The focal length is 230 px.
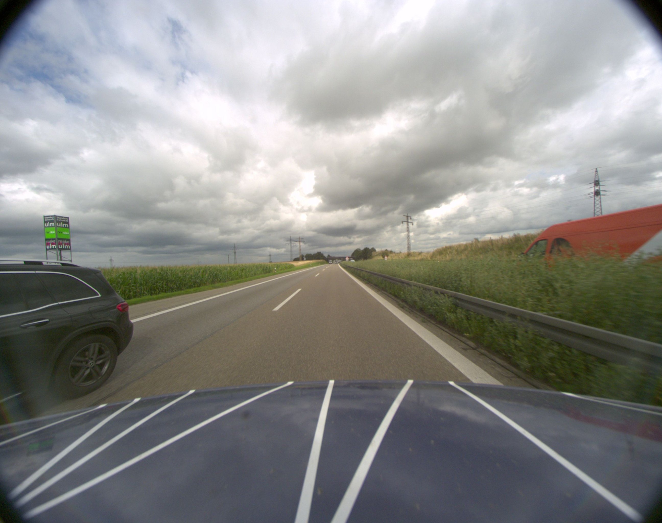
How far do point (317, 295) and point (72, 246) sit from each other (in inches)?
4381

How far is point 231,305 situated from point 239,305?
0.32m

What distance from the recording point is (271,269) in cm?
4522

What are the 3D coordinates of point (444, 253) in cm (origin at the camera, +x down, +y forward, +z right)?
(-255, 5418, 2614)

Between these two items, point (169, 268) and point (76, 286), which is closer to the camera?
point (76, 286)

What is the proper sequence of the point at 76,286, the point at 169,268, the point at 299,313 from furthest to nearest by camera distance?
the point at 169,268 → the point at 299,313 → the point at 76,286

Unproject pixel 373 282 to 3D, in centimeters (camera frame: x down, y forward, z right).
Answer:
(119, 1490, 266)

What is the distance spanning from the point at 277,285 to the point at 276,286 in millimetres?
1165

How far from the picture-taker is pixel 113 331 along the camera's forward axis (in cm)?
321

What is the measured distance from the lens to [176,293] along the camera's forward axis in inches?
634

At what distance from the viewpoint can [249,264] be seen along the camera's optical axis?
38765mm

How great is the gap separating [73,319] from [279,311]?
5426 mm

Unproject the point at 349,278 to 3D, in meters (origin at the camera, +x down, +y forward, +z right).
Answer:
(1.31, 20.40, 1.51)

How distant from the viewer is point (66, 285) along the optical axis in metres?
2.93

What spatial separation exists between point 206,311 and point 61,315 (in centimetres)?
578

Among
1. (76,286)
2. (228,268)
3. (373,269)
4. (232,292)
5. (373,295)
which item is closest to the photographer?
(76,286)

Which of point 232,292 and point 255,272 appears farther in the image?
point 255,272

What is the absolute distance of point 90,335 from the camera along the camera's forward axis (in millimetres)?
2902

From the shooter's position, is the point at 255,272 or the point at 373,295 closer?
the point at 373,295

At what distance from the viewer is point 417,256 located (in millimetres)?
77485

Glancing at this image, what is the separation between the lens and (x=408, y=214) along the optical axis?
258ft

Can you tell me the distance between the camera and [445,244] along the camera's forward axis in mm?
58821

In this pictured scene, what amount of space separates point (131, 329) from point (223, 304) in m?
6.68
